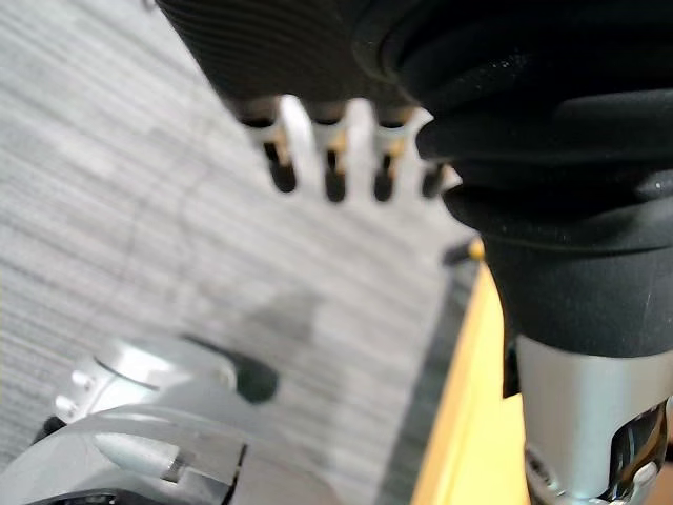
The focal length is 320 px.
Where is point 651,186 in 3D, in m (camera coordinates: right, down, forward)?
(0.050, -0.012, 0.052)

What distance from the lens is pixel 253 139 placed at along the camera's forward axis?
0.136m

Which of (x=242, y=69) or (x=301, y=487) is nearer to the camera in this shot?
(x=242, y=69)

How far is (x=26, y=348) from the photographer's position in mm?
435

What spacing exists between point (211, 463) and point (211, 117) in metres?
0.625

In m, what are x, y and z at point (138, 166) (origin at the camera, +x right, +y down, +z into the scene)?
(-0.354, -0.160, 0.535)

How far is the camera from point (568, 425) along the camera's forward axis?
2.95 inches

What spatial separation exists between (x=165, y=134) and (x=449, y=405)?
25.95 inches

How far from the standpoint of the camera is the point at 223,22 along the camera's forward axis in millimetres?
71

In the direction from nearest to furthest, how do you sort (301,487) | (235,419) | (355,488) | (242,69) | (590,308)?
(590,308) → (242,69) → (301,487) → (235,419) → (355,488)

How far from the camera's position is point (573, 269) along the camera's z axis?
62 mm

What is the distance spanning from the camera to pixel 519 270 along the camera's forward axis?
0.070 meters

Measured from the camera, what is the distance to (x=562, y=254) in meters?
0.062

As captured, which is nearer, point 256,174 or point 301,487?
point 301,487

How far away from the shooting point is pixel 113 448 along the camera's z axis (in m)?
0.127

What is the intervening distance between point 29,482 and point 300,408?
0.480 metres

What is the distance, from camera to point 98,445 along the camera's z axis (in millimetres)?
128

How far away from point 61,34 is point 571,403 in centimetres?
81.7

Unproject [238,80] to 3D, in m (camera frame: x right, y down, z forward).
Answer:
(-0.031, -0.051, 0.089)

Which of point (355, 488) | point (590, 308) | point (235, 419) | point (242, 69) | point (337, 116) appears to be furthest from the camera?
point (355, 488)

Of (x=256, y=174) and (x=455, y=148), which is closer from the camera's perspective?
(x=455, y=148)

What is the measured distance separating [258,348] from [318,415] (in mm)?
162

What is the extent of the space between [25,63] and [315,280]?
0.590 m
